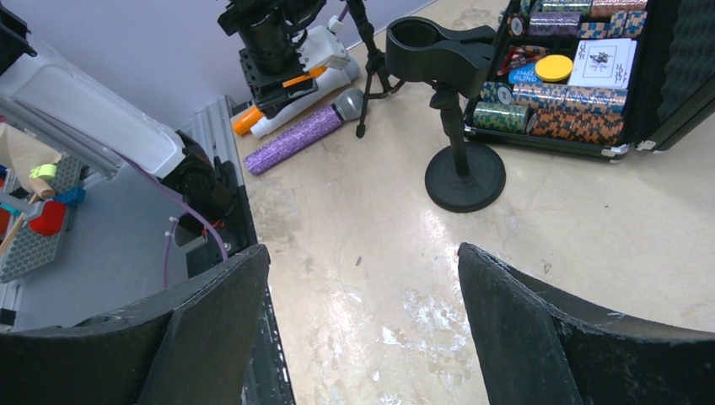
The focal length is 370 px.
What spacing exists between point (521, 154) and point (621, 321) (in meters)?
0.479

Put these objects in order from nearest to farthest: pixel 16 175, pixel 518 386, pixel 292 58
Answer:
pixel 518 386 < pixel 292 58 < pixel 16 175

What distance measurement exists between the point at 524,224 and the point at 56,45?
0.793m

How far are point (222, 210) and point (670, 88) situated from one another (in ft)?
2.082

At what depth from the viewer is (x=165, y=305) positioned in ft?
0.281

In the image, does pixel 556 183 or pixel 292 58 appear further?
pixel 292 58

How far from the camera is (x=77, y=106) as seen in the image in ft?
1.318

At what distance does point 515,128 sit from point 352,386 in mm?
392

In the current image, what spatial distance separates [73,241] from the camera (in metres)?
0.733

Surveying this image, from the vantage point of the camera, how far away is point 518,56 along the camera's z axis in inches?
22.25

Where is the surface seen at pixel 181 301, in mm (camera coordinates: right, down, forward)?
(-44, 23, 88)

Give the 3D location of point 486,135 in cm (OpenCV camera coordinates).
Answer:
(17.1, -10.1, 51.4)

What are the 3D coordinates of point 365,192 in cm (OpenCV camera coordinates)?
(0.2, -2.3, 56.7)

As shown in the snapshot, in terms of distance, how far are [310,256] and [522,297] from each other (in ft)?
1.545

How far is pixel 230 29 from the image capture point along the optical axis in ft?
1.469

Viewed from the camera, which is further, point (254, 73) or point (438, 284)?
point (254, 73)

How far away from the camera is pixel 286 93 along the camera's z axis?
560mm

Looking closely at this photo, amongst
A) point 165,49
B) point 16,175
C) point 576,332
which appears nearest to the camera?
point 576,332

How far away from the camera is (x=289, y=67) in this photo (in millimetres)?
542

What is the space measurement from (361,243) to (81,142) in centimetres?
63.5

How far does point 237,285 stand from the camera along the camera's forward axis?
0.384 ft

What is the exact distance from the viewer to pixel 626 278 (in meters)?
0.398

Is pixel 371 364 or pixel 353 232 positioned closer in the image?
pixel 371 364
